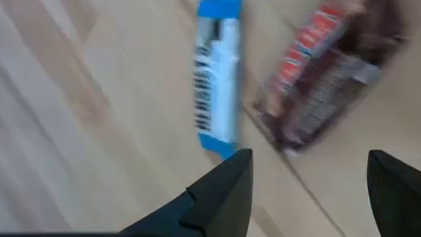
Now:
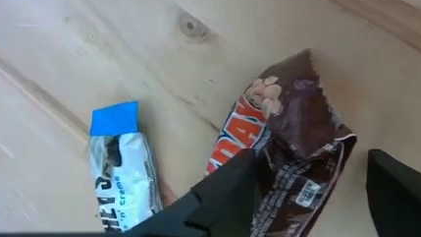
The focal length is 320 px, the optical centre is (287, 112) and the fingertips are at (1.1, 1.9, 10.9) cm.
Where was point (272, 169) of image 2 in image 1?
[337, 54]
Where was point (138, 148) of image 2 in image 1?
[233, 31]
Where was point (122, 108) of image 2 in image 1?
[226, 0]
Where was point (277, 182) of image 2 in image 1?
[341, 61]
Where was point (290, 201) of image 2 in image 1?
[351, 76]
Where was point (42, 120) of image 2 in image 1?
out of view
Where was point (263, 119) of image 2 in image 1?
[343, 17]
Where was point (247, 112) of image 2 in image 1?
[331, 11]
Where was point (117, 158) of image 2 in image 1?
[217, 35]
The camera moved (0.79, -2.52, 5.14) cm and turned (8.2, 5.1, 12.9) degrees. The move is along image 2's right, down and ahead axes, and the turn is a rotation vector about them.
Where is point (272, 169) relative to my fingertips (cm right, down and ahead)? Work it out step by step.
In image 1: (337, 54)
Lens distortion: small
With the camera's turn undone = (337, 54) rotated by (-8.2, -5.1, -12.9) degrees = (299, 94)
Shift in y = 94 - 169 = -75 px
Pixels from centre = 94 - 112 = -18 px
Depth = (focal length * move down - pixels from centre * move ahead) / shift = (320 * (-2.52) - (-18) * 5.14) / (-75) = (-806.4 - (-92.52)) / (-75) = -713.88 / (-75) = 9.5 cm
Right of the camera = (x - centre x) * depth / focal length = (272 - 287) * 9.5 / 320 = -0.4 cm
Down from the camera = (y - centre y) * depth / focal length = (169 - 112) * 9.5 / 320 = 1.7 cm
From the fingertips = (right, down, depth) - fingertips = (-0.4, 1.7, 9.5) - (1.1, 1.9, 10.9) = (-1.5, -0.2, -1.4) cm
Would the fingertips close on that exact spot? yes
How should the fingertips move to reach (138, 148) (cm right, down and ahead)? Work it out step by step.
In image 1: (233, 31)
Lens distortion: small
With the camera's turn undone = (233, 31) rotated by (-8.2, -5.1, -12.9) degrees = (193, 94)
Shift in x = 193 - 138 = 55 px
Pixels from centre = 193 - 287 = -94 px
Depth = (focal length * move right - pixels from centre * move ahead) / shift = (320 * 0.79 - (-94) * 5.14) / 55 = (252.8 - (-483.16)) / 55 = 735.96 / 55 = 13.4 cm
Right of the camera = (x - centre x) * depth / focal length = (138 - 287) * 13.4 / 320 = -6.2 cm
Down from the camera = (y - centre y) * depth / focal length = (148 - 112) * 13.4 / 320 = 1.5 cm
From the fingertips = (right, down, depth) - fingertips = (-6.2, 1.5, 13.4) - (1.1, 1.9, 10.9) = (-7.3, -0.4, 2.5) cm
Would the fingertips close on that exact spot? no
